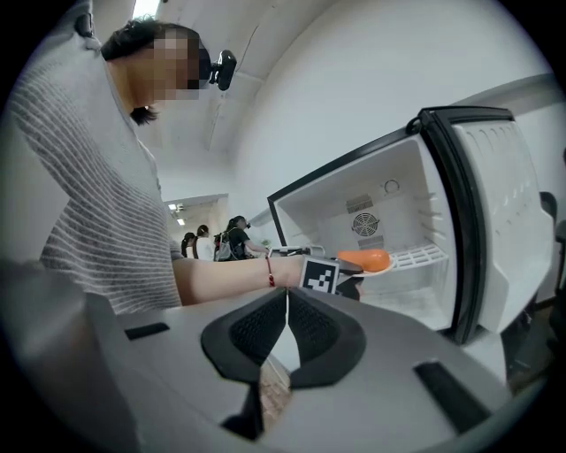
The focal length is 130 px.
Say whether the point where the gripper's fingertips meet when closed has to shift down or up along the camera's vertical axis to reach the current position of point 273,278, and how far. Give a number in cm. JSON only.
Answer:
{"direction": "down", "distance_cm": 2.7}

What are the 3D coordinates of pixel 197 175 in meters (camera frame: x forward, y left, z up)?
(2.243, 1.692, 0.934)

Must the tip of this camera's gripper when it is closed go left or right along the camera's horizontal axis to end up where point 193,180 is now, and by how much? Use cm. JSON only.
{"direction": "left", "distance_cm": 173.7}

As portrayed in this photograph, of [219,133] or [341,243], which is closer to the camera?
[341,243]

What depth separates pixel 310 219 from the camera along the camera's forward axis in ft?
1.604

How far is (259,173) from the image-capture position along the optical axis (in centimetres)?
179.5

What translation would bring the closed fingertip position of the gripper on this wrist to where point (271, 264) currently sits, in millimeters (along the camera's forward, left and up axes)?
(88, 13, -9)

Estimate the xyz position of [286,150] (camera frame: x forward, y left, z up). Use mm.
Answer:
(1310, -21, 771)

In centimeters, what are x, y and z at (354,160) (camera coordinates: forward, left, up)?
(23.8, -14.0, 12.8)

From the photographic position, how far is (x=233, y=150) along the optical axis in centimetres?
238.8

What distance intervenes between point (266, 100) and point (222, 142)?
1419 mm

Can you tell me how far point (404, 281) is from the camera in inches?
13.55

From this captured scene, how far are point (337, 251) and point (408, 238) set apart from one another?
0.252 m

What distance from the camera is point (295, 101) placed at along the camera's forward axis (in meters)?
1.047

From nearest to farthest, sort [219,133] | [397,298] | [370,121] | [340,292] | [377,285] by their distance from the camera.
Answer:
[340,292] < [397,298] < [377,285] < [370,121] < [219,133]

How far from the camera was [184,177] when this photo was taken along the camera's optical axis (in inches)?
82.18

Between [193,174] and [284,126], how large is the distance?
78.65 inches

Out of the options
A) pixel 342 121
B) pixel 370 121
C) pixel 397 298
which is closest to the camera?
pixel 397 298

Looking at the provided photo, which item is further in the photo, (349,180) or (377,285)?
(377,285)

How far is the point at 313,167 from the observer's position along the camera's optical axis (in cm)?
112.4

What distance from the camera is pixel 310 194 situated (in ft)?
1.209

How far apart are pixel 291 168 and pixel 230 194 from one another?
1.742 metres

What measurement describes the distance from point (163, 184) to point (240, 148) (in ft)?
5.065

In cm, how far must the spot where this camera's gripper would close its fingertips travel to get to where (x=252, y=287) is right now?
10.1

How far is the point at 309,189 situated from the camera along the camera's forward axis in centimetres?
33.3

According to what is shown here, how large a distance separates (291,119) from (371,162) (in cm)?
130.3

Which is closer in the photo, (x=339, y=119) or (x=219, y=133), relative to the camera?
(x=339, y=119)
